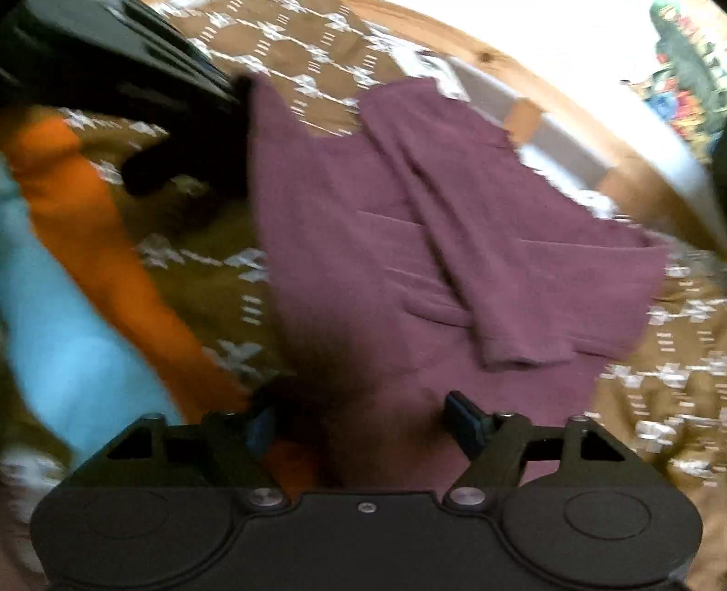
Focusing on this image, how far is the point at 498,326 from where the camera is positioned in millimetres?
240

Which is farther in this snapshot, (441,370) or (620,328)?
(620,328)

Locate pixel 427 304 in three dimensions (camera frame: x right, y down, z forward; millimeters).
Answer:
(46, 7, 242)

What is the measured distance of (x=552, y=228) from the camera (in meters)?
0.332

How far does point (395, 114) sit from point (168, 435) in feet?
1.370

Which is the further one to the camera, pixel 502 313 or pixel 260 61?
pixel 260 61

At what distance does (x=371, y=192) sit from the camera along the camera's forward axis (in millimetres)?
310

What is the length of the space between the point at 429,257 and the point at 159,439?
24.0 cm

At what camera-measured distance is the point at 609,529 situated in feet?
0.118

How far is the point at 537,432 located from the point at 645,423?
236 millimetres

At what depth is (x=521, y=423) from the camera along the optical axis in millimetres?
87

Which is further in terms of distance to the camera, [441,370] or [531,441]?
[441,370]

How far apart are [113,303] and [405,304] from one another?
19.1 centimetres

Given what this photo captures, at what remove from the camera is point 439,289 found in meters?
0.257

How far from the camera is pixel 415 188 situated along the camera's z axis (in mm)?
323

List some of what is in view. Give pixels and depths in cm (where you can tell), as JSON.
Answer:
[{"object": "light blue cloth", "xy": [64, 346]}, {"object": "orange cloth", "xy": [101, 237], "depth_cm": 18.2}]

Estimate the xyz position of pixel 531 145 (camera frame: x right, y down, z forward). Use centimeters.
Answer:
(29.2, -26.8, 51.1)

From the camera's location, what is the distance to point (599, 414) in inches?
8.58
